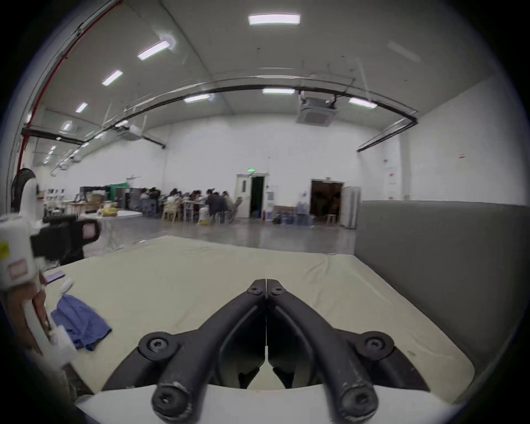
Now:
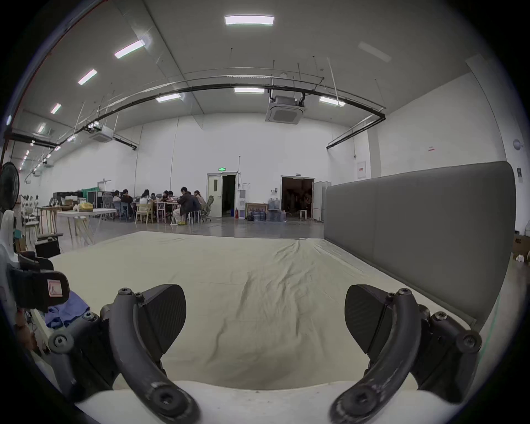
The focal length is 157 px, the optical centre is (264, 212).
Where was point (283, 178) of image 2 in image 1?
[313, 181]
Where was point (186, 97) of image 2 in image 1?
[215, 97]
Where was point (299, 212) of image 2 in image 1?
[326, 216]
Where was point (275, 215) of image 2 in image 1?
[302, 218]
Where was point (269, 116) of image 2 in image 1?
[300, 118]
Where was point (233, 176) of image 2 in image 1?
[261, 178]
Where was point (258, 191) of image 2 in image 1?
[286, 193]
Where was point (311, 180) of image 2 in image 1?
[341, 185]
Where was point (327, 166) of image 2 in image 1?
[357, 170]
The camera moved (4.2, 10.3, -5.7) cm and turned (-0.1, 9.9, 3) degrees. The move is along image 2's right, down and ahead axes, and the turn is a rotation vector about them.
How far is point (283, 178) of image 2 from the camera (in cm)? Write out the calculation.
In image 1: (313, 181)
Lens distortion: small
Without the rotation = (313, 181) rotated by (0.1, -9.9, -3) degrees = (283, 180)
Parallax in y = 180 - 178 = 2 px, too small to triangulate
Estimated depth ≈ 753.4 cm
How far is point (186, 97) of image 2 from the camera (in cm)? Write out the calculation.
In image 1: (215, 97)
Lens distortion: too large to triangulate
Estimated depth ≈ 453.1 cm
